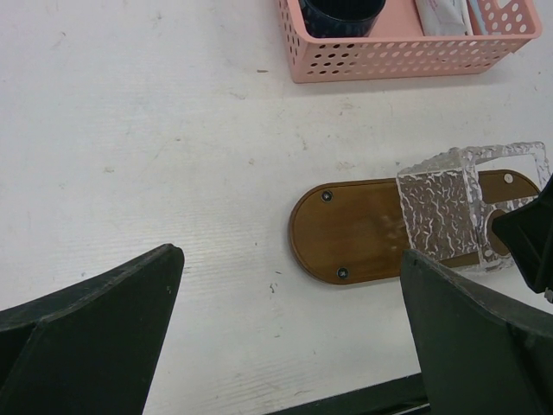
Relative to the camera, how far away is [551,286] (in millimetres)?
223

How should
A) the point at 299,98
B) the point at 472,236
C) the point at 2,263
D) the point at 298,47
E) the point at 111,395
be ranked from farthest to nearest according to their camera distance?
the point at 299,98, the point at 298,47, the point at 2,263, the point at 472,236, the point at 111,395

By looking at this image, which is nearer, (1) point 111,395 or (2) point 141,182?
(1) point 111,395

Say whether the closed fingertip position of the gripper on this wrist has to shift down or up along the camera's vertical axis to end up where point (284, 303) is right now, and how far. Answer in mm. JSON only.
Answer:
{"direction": "down", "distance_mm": 74}

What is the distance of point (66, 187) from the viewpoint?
0.355 m

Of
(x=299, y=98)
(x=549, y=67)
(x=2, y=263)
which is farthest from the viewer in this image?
(x=549, y=67)

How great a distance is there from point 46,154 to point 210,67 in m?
0.183

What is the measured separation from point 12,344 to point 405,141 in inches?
16.82

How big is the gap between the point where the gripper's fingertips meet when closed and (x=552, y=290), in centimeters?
18.5

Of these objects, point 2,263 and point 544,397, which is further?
point 2,263

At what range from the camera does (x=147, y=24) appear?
1.354ft

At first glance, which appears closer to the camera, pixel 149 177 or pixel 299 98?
pixel 149 177

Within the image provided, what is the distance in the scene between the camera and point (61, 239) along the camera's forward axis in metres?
0.343

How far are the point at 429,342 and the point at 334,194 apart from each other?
0.867 ft

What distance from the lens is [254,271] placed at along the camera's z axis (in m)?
0.364

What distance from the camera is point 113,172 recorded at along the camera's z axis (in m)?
0.366

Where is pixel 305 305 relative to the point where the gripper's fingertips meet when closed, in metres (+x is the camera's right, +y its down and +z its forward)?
(0.024, 0.077, 0.214)

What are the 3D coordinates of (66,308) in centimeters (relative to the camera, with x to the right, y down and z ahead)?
(-4.7, 2.3, 8.6)

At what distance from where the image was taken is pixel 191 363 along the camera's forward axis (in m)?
0.334

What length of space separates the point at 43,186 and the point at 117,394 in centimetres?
30.9

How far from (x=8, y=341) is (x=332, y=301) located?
32.7cm

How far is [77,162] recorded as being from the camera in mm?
363

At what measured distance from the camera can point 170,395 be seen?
0.325 m

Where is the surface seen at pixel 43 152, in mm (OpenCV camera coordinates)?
(-215, -51, 360)

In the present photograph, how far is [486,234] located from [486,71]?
0.977 ft

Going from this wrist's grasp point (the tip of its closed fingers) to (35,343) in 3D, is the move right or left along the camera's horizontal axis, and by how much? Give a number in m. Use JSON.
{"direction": "left", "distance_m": 0.050}

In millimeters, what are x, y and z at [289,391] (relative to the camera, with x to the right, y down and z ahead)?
(13, 169, 341)
